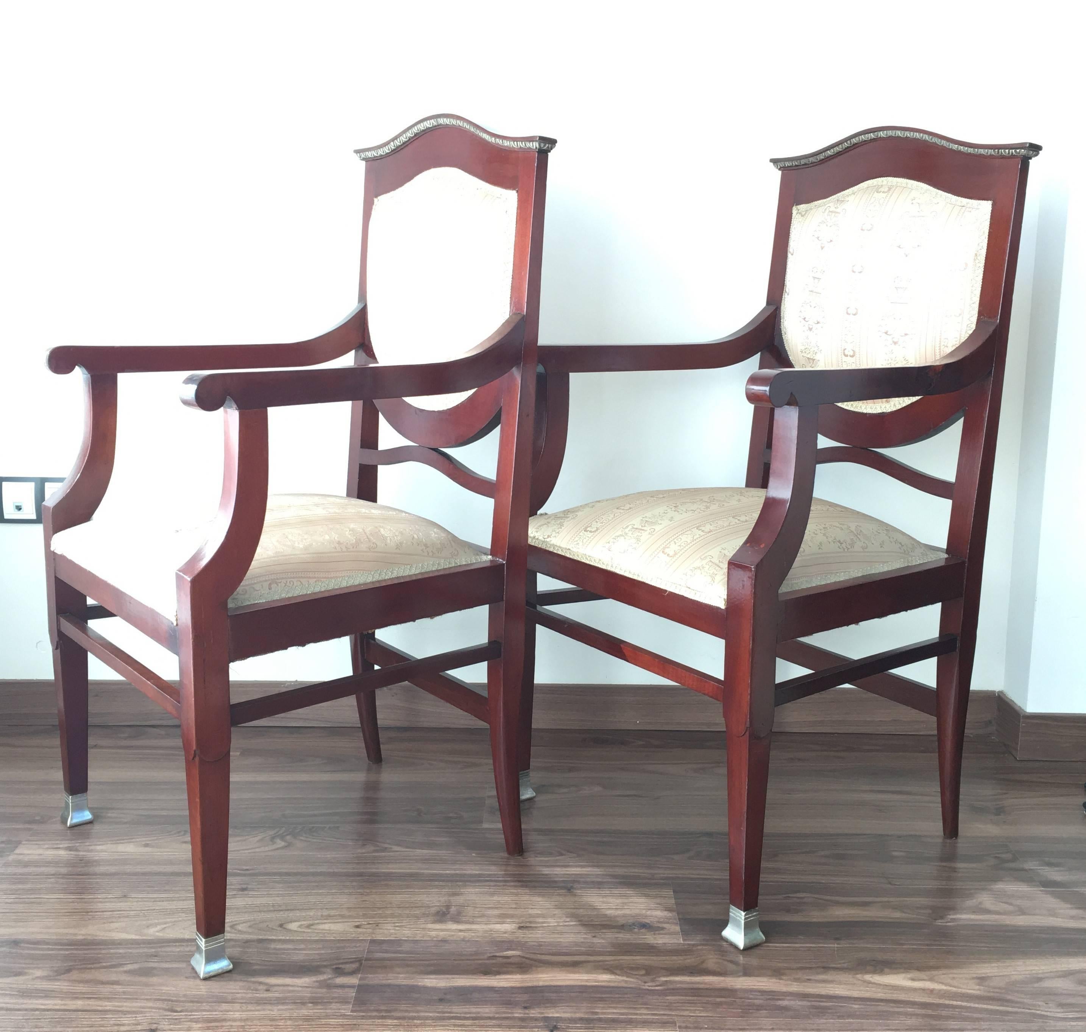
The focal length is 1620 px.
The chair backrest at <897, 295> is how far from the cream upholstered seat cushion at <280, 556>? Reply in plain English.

They're about 2.9 feet apart.

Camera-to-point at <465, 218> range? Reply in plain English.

Somewhere near 6.8 feet.

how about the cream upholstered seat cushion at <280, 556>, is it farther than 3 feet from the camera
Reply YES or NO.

YES.

